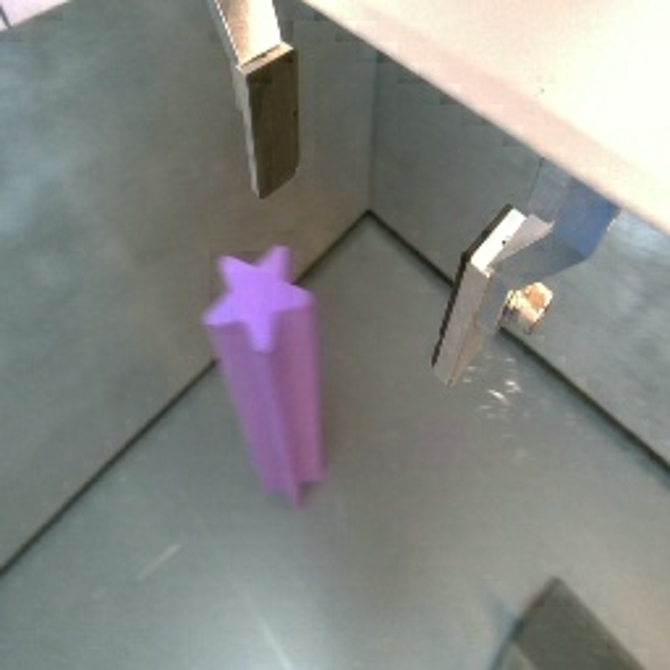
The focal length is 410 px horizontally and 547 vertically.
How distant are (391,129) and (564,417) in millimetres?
239

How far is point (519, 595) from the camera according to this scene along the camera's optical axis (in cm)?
25.7

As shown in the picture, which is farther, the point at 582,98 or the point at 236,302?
the point at 236,302

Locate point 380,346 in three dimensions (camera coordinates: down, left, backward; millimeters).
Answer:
(5, -45, -341)

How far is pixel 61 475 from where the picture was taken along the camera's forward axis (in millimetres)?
280

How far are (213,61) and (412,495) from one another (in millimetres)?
287

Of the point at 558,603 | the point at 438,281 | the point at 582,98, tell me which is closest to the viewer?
the point at 582,98

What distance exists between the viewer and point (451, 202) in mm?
360

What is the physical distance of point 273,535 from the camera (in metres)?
0.277

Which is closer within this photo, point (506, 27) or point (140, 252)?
point (506, 27)

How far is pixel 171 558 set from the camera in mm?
271

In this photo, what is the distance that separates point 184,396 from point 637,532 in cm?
33.1

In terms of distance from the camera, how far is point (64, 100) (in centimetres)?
26.9

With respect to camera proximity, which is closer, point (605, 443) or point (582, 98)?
point (582, 98)

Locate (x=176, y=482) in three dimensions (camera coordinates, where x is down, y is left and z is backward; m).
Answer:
(0.078, 0.108, -0.294)

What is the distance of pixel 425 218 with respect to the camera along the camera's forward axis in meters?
0.374

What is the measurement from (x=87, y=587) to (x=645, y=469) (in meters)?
0.388

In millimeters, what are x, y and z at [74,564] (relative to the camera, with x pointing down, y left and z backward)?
(113, 168, -271)

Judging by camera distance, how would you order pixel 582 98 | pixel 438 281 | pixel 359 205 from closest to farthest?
pixel 582 98 < pixel 438 281 < pixel 359 205

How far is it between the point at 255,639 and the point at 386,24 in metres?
0.257

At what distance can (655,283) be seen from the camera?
0.284 meters

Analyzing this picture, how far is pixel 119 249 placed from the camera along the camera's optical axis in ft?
0.953

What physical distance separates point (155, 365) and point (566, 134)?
11.73 inches
